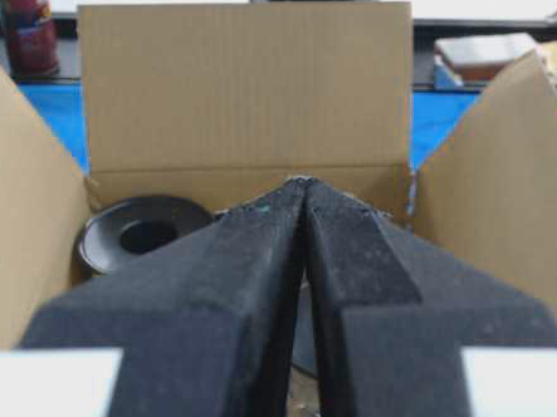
- Could you figure out which of the box seen at (245, 91) and the surface at (103, 405) is farther away?
- The box seen at (245, 91) is deeper.
- Along the viewing direction, how far away is the surface at (366, 362)? Roughly is fine.
- Somewhere near 7 cm.
- Kindly provide the distance between the box seen at (245, 91) and the surface at (123, 199). Roughly is fine.
- About 10 cm, straight-line.
- need distance the surface at (540, 33) to the surface at (366, 362)
Roughly is fine.
- 88 cm or so.
- From where this photo was taken, how far away is the surface at (270, 55)? Roughly is fine.
- 47 cm or so.
- Depth estimate for the surface at (133, 358), please. Roughly is fine.
- The depth is 7 cm.
- Can you tell me which is farther away, the surface at (133, 359) or the surface at (123, 199)?
- The surface at (123, 199), by depth.
- The surface at (103, 405) is how far from the surface at (270, 55)? Roughly is fine.
- approx 41 cm
